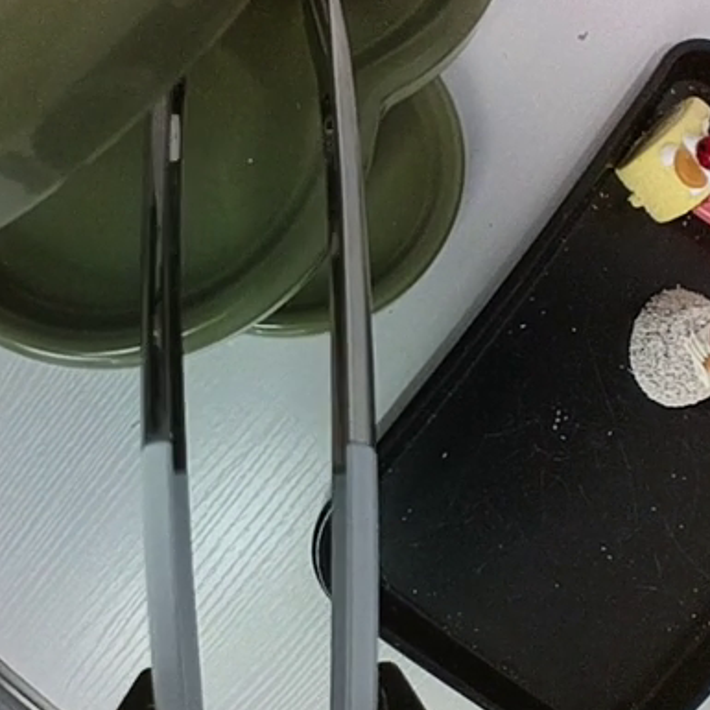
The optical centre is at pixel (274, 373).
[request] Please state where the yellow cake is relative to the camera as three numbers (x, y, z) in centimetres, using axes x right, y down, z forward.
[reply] (17.4, -9.0, 22.4)
